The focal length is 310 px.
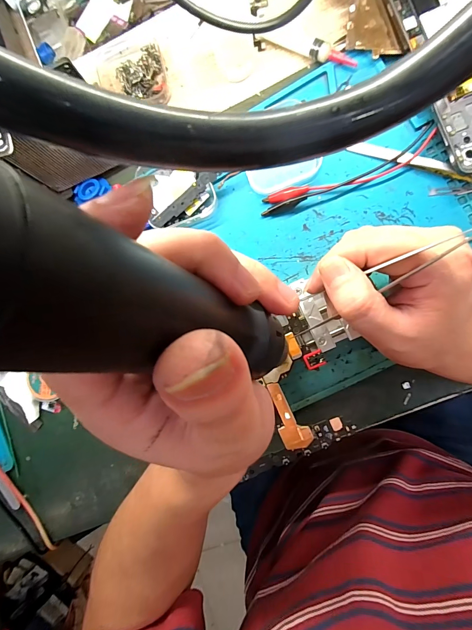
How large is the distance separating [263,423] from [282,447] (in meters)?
0.145

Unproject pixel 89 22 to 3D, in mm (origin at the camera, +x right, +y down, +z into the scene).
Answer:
(-141, -283, 293)

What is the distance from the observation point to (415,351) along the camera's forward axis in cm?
16.9

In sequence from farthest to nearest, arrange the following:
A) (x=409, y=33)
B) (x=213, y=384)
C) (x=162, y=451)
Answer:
1. (x=409, y=33)
2. (x=162, y=451)
3. (x=213, y=384)

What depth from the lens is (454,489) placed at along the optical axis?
275 mm

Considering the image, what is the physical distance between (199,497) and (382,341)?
127 mm

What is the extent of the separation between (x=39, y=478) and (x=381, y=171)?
1.357 ft

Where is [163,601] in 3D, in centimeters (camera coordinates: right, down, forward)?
(-5.2, 20.5, 22.7)

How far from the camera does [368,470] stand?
31.5 centimetres

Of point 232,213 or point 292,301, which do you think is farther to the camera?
point 232,213

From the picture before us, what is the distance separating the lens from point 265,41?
27.0 cm

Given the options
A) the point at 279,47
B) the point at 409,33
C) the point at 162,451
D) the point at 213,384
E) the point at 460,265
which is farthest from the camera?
the point at 279,47

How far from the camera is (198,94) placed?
0.923 ft

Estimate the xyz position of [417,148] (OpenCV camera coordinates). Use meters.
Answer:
(0.145, -0.134, 0.243)

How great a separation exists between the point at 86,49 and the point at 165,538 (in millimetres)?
422

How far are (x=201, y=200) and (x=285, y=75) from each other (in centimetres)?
13.4

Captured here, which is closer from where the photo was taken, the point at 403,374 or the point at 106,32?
the point at 403,374

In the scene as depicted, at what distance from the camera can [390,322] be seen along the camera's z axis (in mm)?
160

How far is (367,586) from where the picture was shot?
8.12 inches

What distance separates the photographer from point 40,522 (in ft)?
0.961

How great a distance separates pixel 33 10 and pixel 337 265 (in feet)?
1.289

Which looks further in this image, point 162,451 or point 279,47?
point 279,47

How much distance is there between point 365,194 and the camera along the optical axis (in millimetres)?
255
